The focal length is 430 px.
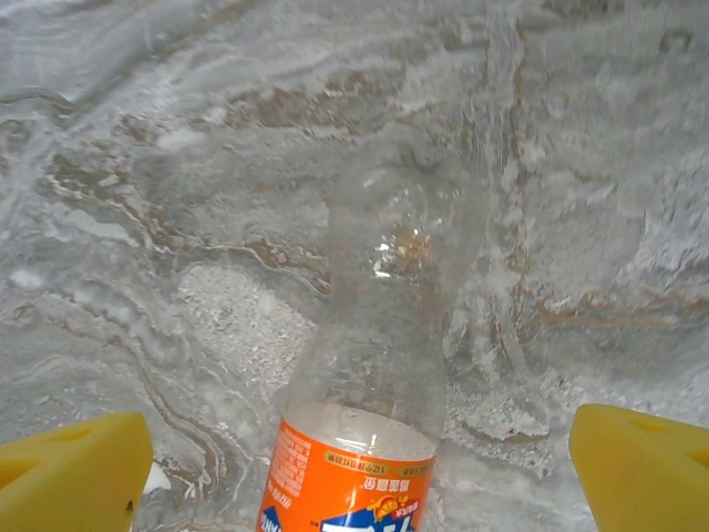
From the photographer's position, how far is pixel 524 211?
0.733 feet

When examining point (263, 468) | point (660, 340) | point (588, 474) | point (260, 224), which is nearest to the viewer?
point (588, 474)

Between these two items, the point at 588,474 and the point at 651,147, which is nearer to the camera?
the point at 588,474

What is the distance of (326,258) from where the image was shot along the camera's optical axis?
9.87 inches

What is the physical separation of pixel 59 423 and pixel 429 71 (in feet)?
1.07

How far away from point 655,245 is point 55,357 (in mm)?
369

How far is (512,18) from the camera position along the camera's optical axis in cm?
24.2

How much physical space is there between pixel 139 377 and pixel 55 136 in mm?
203

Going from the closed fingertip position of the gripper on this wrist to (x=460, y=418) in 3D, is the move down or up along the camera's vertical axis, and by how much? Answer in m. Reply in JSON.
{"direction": "down", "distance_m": 0.041}

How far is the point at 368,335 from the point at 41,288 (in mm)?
248

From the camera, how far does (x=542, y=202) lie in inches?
8.73

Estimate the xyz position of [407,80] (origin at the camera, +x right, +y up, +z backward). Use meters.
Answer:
(0.030, 0.110, -0.254)

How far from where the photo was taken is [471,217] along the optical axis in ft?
0.76

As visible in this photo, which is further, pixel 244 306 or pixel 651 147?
pixel 244 306

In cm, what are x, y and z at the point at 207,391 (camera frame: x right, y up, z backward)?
(-8.9, -7.5, -25.9)

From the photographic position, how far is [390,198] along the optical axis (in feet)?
0.81

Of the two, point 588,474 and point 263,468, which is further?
point 263,468

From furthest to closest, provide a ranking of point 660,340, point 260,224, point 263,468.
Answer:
1. point 260,224
2. point 263,468
3. point 660,340

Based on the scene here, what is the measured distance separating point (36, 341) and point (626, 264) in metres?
0.37

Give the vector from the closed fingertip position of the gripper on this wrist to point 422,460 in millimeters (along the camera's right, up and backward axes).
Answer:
(25, -41, -77)

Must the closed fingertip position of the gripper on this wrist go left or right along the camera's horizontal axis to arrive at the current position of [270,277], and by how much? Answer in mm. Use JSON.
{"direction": "left", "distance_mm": 52}

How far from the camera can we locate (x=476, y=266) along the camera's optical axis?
0.23 metres

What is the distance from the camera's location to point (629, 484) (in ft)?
0.25

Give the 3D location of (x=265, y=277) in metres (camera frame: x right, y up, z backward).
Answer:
(-0.054, -0.007, -0.260)

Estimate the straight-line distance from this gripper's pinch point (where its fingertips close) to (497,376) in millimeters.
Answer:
141

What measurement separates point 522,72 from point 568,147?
1.99 inches

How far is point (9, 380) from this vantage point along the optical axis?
11.99 inches
